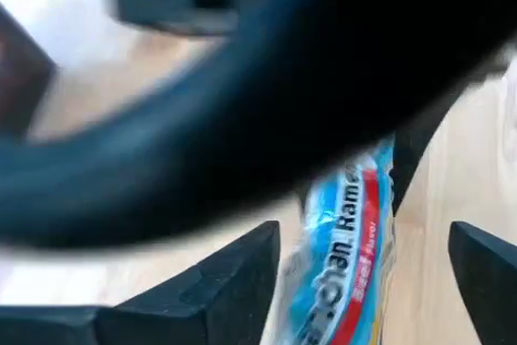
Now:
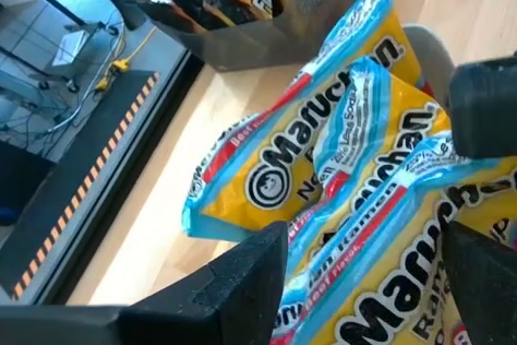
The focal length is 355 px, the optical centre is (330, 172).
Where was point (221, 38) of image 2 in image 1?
out of view
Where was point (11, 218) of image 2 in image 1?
out of view
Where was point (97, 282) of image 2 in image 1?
out of view
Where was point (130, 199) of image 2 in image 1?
out of view
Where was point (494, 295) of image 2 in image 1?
on the gripper
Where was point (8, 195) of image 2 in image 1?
out of view
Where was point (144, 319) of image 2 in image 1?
on the gripper
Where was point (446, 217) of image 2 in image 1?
moved
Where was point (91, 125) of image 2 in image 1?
out of view
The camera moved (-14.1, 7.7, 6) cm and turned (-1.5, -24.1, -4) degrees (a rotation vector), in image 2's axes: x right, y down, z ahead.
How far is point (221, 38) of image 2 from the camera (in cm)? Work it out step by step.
Same point in image 1: out of view, so can't triangulate
Estimated depth ≈ 32.9 cm
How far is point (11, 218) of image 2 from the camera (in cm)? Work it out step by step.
Same point in image 1: out of view, so can't triangulate
Estimated depth ≈ 185.2 cm
